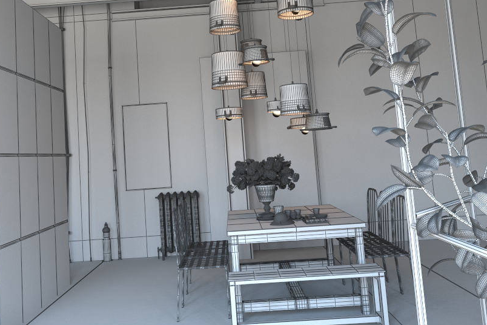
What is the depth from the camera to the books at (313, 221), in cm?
501.8
